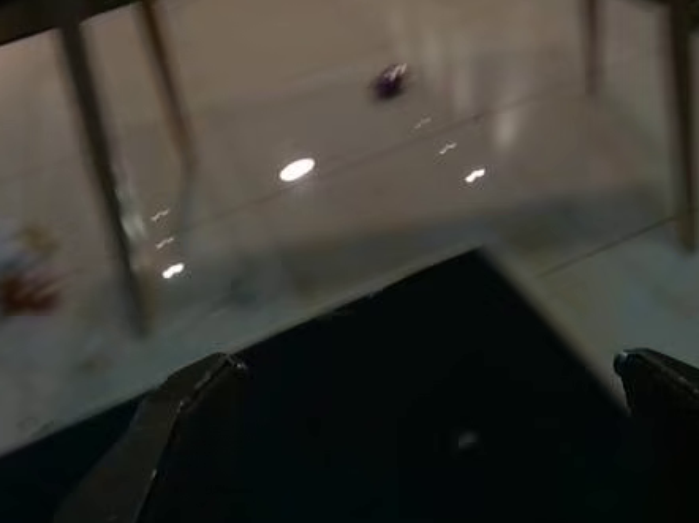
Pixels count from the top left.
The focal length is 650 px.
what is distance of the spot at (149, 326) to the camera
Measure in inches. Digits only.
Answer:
46.9
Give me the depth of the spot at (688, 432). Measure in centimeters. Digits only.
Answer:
8.4
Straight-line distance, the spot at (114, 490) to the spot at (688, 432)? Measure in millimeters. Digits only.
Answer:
73
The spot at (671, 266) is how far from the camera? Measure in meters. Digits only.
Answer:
1.068
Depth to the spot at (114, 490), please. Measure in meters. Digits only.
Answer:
0.073
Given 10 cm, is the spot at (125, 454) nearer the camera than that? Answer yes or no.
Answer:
yes
